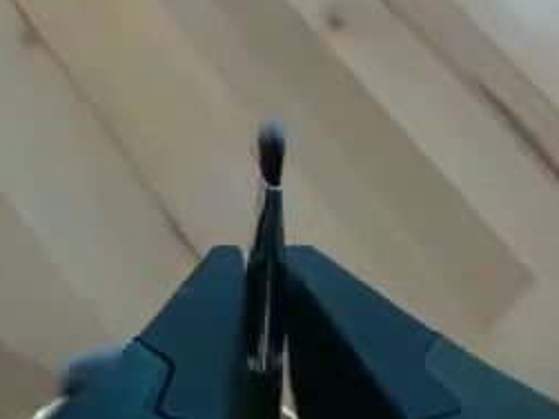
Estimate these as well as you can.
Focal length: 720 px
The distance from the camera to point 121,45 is 26.9 centimetres.
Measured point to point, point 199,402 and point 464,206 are 23.2 centimetres apart.
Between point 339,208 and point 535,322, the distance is 8.2 centimetres.
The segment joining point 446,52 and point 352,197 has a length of 7.6 centimetres.
